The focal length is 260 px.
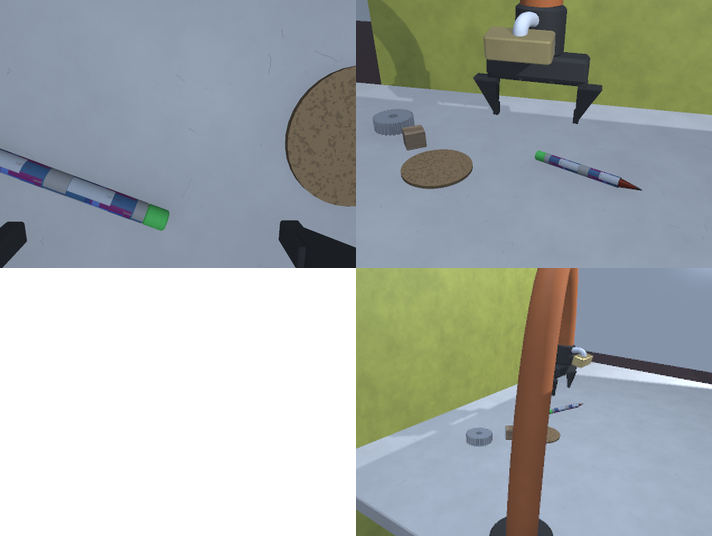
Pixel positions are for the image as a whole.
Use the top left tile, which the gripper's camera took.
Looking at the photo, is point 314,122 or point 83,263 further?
point 83,263

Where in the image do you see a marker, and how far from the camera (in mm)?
(82,190), 156 mm

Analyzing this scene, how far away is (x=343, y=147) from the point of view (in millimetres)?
162

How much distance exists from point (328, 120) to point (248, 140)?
4.9 cm

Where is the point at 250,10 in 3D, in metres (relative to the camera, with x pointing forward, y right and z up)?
(0.150, 0.042, 0.071)

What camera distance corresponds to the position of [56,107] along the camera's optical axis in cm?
15.8

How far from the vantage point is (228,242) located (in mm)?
177

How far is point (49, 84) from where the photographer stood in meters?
0.16

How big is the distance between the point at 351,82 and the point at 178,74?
0.336 ft

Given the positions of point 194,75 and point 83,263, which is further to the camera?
point 83,263

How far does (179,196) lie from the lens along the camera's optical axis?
0.17 metres

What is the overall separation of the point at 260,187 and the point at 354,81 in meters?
0.09

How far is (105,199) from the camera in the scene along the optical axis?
0.16 metres

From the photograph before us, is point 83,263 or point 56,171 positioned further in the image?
point 83,263

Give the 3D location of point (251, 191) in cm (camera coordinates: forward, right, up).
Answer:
(17.1, 4.8, -3.7)

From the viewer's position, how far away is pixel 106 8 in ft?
0.49

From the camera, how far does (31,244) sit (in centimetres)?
17.5

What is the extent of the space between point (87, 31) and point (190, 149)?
9.3 cm
